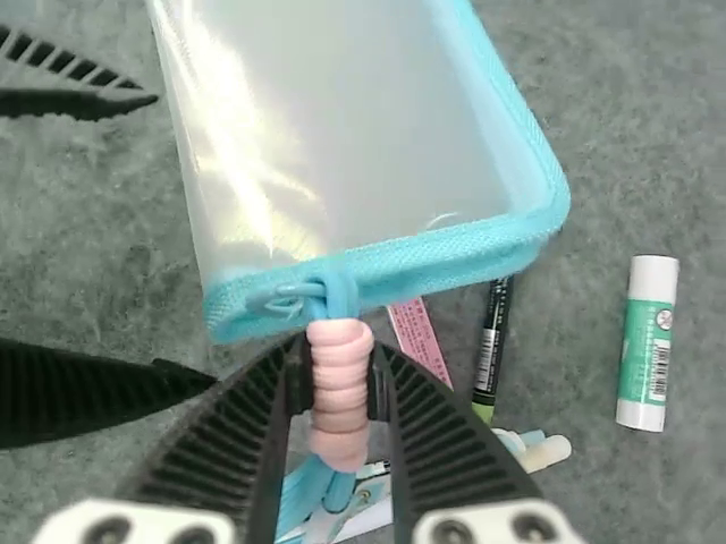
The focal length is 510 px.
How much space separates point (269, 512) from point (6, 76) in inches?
4.18

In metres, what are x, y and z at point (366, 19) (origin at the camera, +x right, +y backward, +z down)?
(-0.003, -0.251, -0.124)

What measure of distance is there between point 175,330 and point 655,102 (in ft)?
0.89

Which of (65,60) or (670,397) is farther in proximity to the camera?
(670,397)

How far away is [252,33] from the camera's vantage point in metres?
0.24

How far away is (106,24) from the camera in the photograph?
23.5 cm

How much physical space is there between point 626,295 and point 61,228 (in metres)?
0.27

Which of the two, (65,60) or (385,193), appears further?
(385,193)

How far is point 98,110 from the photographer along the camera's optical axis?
0.13 meters

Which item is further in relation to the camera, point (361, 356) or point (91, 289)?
point (91, 289)

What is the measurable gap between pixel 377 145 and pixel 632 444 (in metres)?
0.19

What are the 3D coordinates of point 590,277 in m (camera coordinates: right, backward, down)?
(0.109, -0.257, 0.002)

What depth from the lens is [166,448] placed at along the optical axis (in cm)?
8.8

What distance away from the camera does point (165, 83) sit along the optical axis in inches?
9.27

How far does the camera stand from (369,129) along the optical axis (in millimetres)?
237

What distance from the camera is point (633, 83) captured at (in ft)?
0.91

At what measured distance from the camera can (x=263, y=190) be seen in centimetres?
22.1

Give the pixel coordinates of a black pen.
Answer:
(489, 340)
